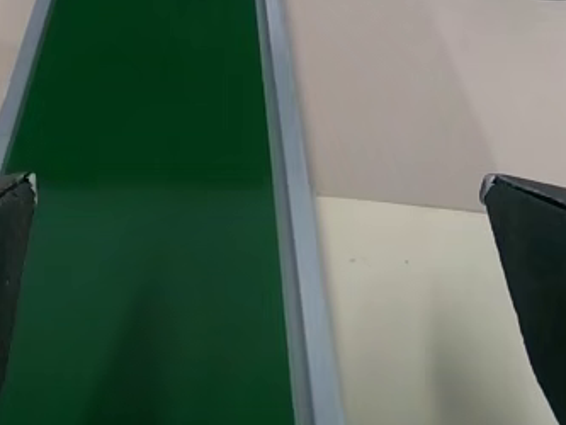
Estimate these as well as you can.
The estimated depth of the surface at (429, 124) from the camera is 30.2 cm.
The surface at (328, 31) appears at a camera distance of 35.0 cm.
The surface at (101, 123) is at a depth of 17.8 cm.
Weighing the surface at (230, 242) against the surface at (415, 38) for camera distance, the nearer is the surface at (230, 242).
